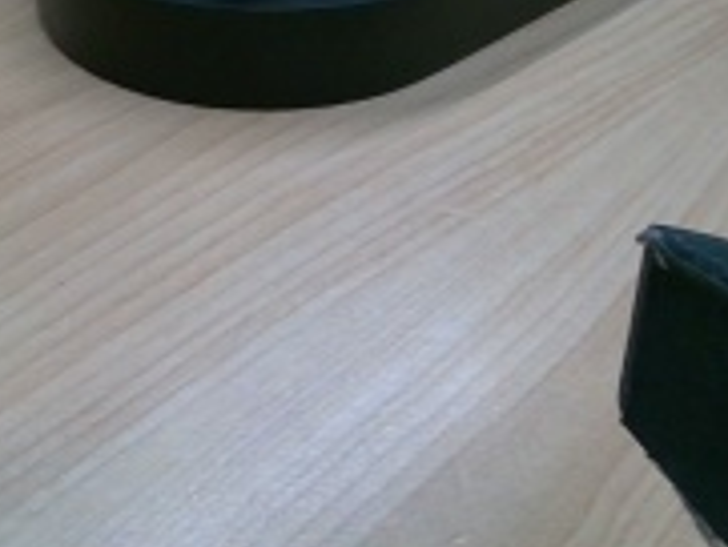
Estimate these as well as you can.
What distance is there between the spot at (649,327) and the spot at (412,170)?
1: 13 cm 2: 9 cm
Answer: 1
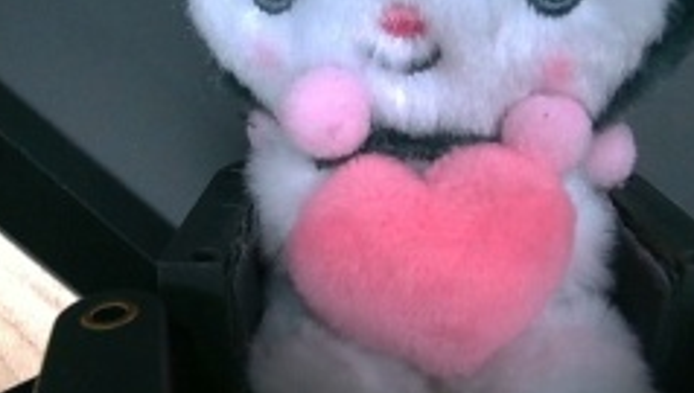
What distance is there between the spot at (112,82) and the plush toy @ (430,196)?
1: 12 cm 2: 8 cm
Answer: 2
